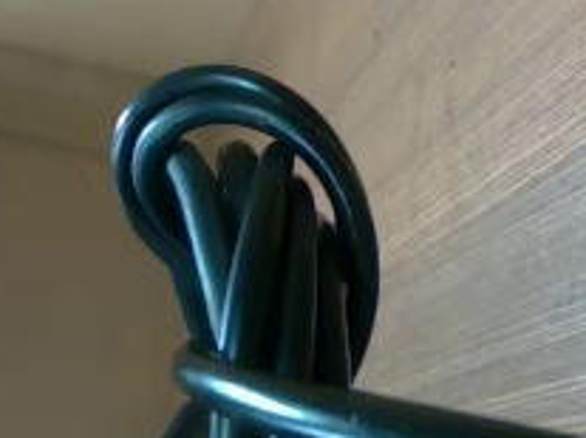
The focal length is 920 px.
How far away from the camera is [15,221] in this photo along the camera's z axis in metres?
1.026

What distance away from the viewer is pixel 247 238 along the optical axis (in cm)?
9.5

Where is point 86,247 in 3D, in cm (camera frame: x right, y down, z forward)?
(-23.1, 3.0, 103.5)

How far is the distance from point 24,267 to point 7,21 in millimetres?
276

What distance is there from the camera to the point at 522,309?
1.152 feet

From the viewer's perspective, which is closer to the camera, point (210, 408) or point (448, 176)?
point (210, 408)

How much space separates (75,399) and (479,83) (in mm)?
692

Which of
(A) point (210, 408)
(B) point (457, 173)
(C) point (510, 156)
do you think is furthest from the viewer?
(B) point (457, 173)

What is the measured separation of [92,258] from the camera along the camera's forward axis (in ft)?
3.389

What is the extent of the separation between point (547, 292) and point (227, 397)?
10.70 inches

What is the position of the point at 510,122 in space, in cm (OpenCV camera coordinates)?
(9.1, -4.0, 38.1)

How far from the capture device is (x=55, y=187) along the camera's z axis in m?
1.047

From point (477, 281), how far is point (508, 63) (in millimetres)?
94

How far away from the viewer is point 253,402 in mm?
81

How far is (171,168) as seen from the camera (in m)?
0.105

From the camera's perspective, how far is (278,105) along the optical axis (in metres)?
0.101

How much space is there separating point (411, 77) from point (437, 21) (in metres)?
0.035

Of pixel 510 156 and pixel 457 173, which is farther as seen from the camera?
pixel 457 173

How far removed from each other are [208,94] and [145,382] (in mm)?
932

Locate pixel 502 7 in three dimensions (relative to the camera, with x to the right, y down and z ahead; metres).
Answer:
(0.095, -0.096, 0.407)

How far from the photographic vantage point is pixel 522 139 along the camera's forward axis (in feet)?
1.217

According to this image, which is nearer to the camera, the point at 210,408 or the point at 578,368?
the point at 210,408

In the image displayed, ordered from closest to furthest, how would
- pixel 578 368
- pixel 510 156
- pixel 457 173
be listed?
1. pixel 578 368
2. pixel 510 156
3. pixel 457 173
